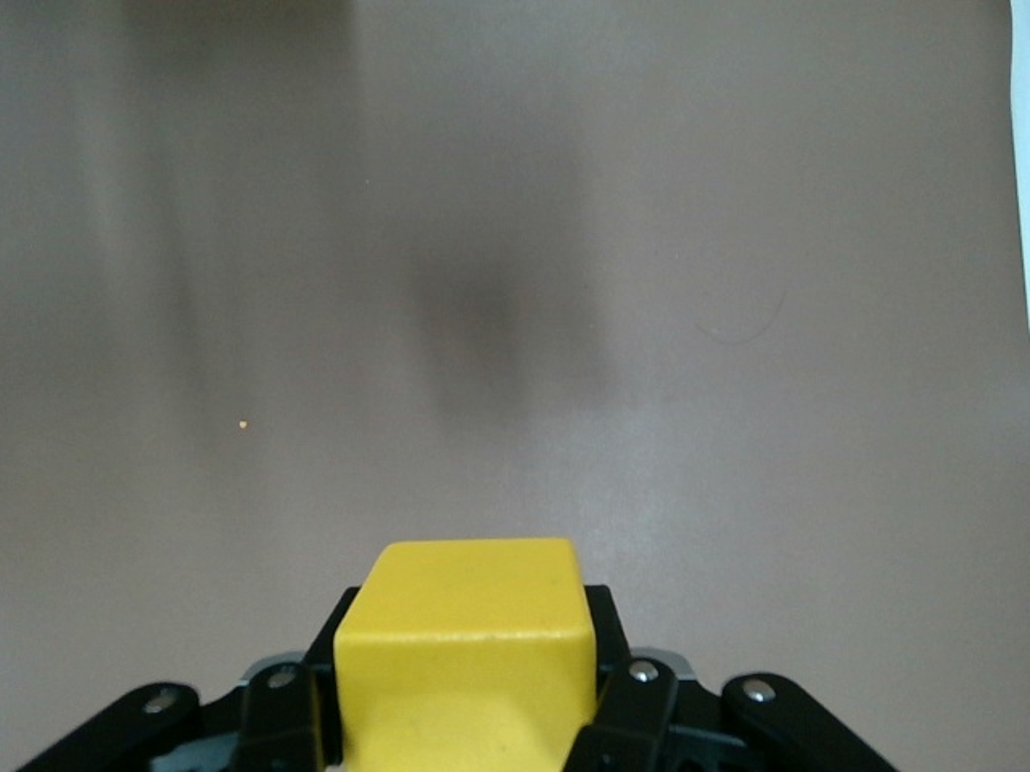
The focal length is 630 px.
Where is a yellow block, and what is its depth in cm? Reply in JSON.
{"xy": [467, 660], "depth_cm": 11.7}
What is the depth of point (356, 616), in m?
0.125
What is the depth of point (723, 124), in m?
0.364
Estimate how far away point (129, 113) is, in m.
0.385
